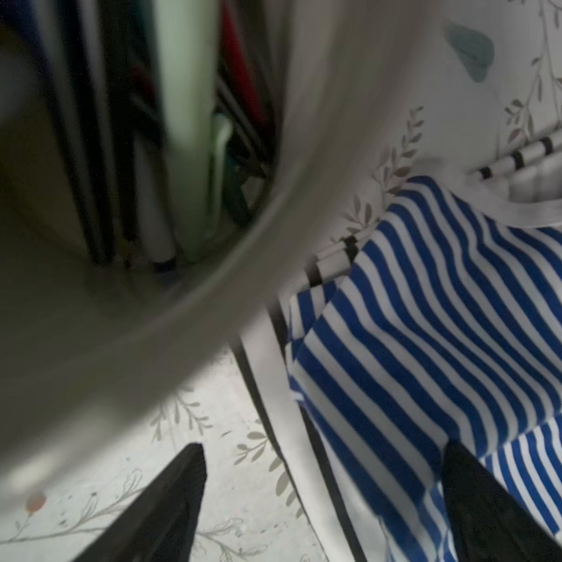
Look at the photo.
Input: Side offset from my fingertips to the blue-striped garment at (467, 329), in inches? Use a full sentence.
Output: Seen from the wrist camera, the blue-striped garment at (467, 329) is offset from the fingertips by 2.3 in to the right.
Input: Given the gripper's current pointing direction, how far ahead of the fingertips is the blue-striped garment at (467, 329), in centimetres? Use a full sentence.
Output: The forward offset of the blue-striped garment at (467, 329) from the gripper's fingertips along the tool axis is 4.5 cm.
